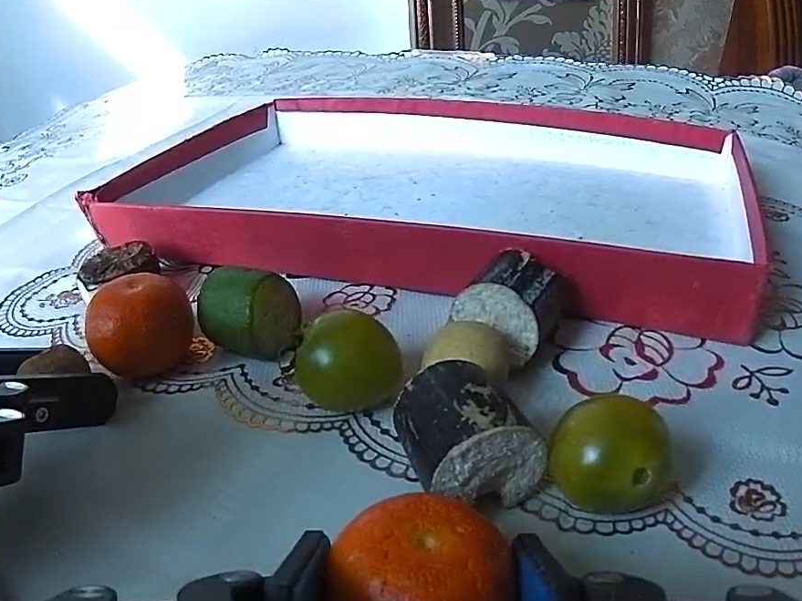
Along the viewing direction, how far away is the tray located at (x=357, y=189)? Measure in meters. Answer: 0.381
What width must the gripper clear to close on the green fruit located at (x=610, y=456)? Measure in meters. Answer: 0.033
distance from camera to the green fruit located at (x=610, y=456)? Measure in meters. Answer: 0.168
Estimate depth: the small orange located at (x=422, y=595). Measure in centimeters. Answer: 11.8
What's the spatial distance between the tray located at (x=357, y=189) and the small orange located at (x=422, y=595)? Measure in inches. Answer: 12.0
